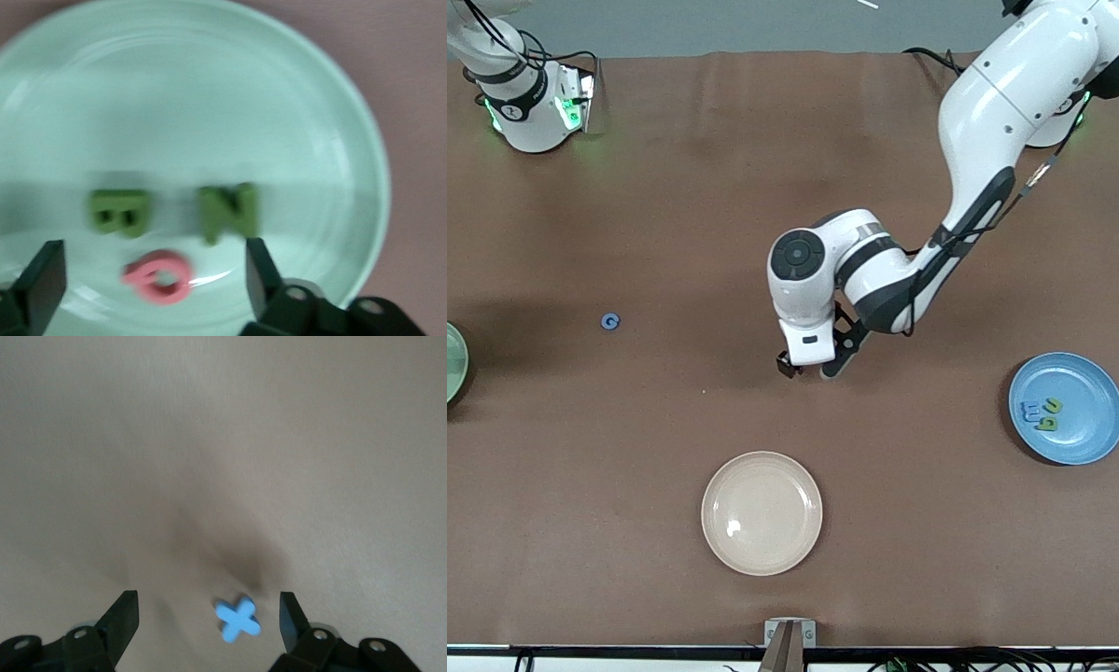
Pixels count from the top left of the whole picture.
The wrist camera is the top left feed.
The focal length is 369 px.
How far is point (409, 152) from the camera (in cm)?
17.9
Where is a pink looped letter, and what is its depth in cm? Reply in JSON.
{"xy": [156, 281], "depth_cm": 20.1}
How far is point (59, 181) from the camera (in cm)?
18.7
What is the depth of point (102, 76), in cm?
16.9
